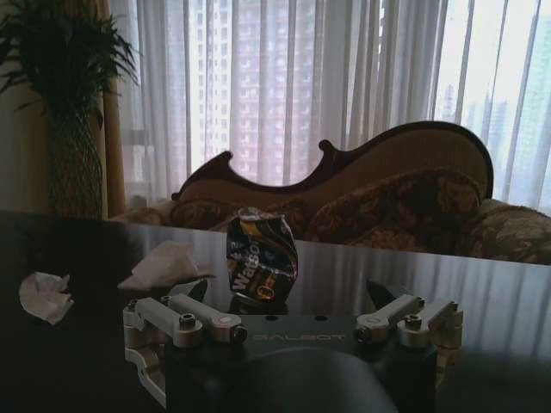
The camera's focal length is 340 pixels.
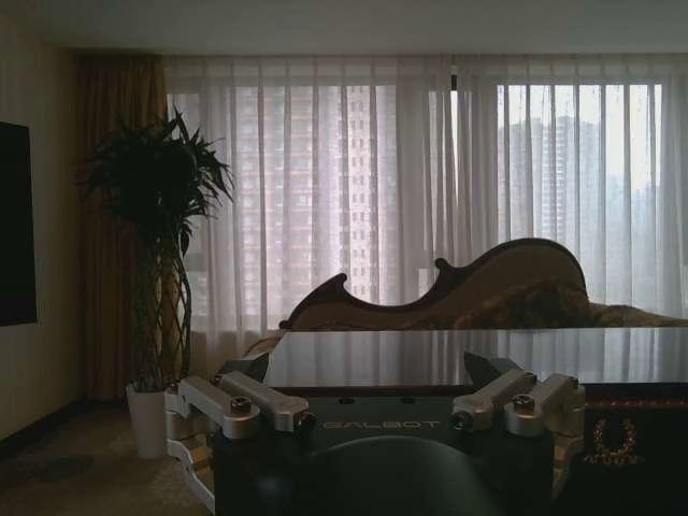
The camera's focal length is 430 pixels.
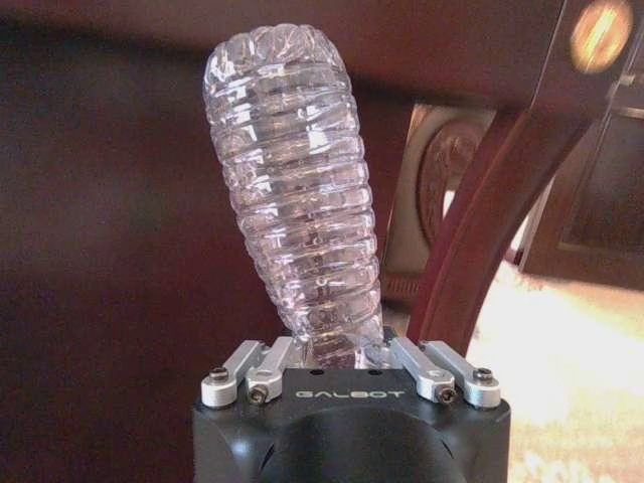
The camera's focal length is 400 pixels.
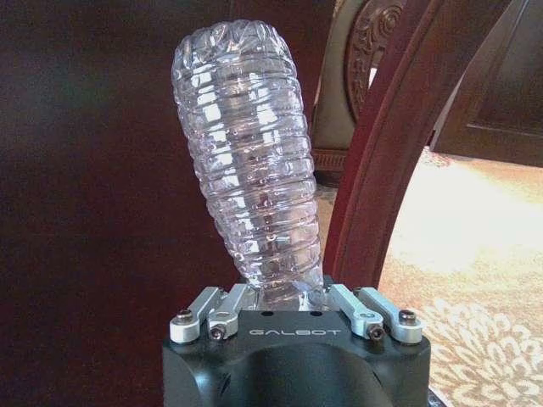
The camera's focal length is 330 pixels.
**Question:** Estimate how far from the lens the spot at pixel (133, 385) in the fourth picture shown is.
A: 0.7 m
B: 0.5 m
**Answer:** B

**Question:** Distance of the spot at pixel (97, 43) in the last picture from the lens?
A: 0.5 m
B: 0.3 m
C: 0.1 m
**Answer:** A

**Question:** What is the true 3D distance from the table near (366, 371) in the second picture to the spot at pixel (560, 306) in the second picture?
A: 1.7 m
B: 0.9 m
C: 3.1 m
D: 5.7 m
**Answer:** A

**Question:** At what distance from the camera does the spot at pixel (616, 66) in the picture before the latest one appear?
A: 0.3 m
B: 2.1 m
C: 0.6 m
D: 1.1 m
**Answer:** A

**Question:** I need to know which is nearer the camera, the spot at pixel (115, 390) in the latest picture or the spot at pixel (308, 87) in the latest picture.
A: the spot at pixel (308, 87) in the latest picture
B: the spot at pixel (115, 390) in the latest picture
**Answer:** B

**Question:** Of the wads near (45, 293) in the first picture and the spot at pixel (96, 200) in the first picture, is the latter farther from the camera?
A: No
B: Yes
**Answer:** B

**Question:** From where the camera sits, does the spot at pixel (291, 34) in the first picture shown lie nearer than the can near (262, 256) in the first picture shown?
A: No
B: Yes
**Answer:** A

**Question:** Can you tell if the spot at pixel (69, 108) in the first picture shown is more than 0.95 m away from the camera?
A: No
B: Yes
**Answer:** B

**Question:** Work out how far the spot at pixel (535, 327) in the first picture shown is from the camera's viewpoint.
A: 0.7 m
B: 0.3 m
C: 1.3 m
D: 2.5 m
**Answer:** B

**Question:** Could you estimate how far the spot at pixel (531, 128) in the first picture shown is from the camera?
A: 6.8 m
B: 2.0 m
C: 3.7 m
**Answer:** B

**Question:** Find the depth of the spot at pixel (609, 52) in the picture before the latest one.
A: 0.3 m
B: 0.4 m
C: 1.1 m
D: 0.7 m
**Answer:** A

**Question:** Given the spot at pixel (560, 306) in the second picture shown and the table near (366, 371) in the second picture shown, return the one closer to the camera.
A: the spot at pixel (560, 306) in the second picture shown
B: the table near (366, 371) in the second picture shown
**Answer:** B

